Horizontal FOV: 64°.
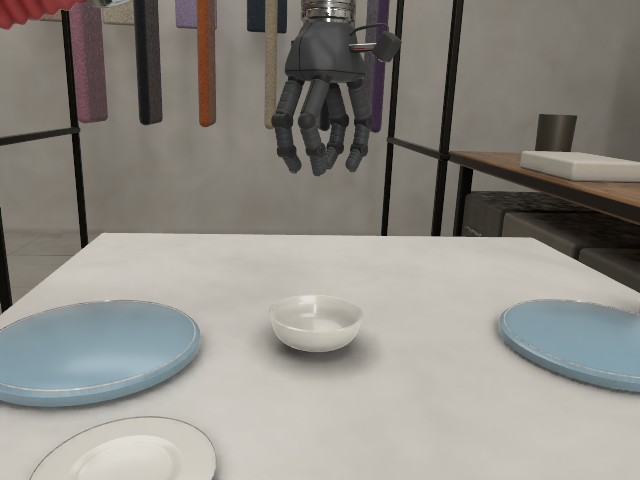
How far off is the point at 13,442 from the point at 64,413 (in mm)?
51

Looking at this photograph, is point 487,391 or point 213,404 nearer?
point 213,404

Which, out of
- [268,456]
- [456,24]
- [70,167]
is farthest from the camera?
[70,167]

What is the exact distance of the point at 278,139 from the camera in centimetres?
57.3

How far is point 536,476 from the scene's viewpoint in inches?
17.45

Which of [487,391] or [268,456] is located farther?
[487,391]

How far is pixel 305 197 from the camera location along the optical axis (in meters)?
4.110

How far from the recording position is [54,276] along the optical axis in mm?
880

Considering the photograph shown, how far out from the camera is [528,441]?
0.490 m

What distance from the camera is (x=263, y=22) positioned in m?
3.340

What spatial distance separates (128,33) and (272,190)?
1516 mm

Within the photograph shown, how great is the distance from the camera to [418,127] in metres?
4.054

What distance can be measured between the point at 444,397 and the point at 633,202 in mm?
897

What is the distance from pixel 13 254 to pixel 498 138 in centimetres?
365.7

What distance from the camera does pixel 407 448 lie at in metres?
0.473

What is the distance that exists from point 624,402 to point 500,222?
1503mm

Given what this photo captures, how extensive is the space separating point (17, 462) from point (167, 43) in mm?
3748

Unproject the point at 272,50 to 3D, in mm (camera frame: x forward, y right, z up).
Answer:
(2158, -199, 792)

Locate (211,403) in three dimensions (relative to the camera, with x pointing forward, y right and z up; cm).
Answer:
(53.1, -11.2, -16.8)

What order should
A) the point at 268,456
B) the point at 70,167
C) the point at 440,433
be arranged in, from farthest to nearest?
1. the point at 70,167
2. the point at 440,433
3. the point at 268,456

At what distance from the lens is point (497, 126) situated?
4.114m

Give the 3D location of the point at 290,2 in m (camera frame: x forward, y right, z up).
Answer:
(3.728, -0.213, 1.714)

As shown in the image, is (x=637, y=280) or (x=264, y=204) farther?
(x=264, y=204)
